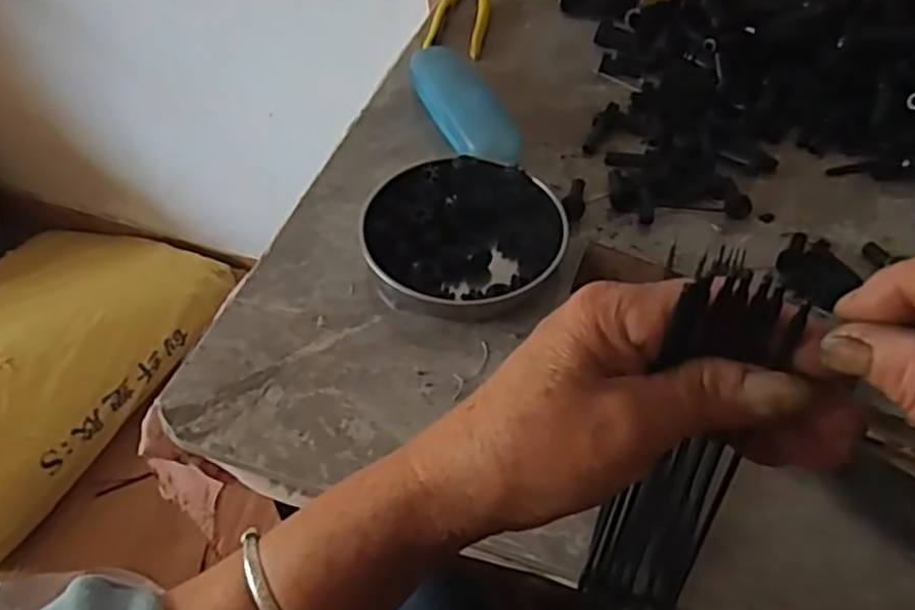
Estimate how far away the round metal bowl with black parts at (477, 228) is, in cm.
51.0
